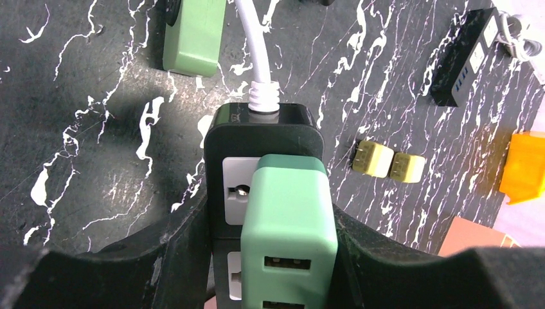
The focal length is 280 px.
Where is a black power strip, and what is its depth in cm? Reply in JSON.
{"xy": [459, 70], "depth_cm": 40.5}
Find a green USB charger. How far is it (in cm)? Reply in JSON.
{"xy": [288, 237], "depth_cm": 7.7}
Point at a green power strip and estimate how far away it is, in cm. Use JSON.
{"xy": [193, 35], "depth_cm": 18.0}
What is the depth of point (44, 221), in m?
0.197
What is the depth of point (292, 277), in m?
0.082
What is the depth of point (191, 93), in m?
0.233
